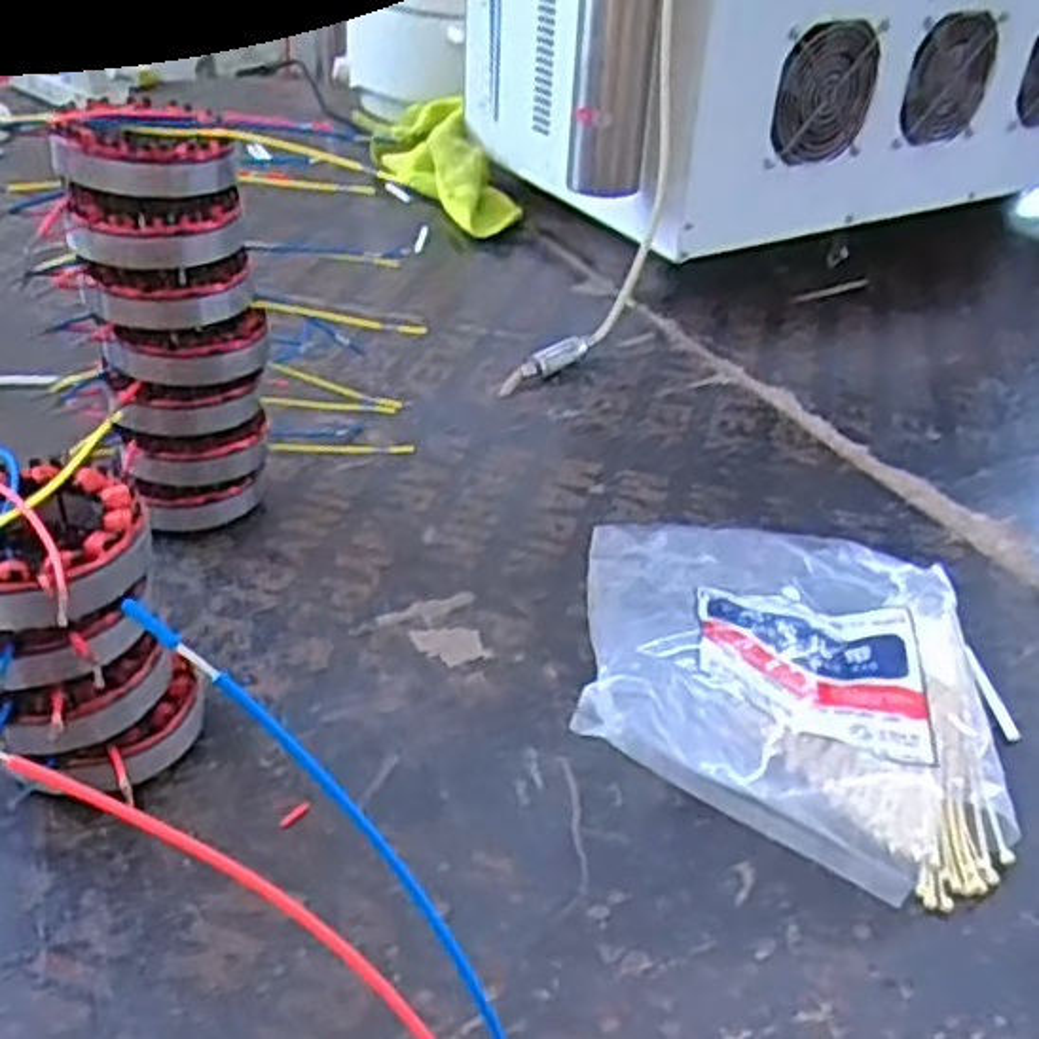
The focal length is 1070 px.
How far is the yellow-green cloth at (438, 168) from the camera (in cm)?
113.8
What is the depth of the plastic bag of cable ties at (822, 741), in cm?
53.4
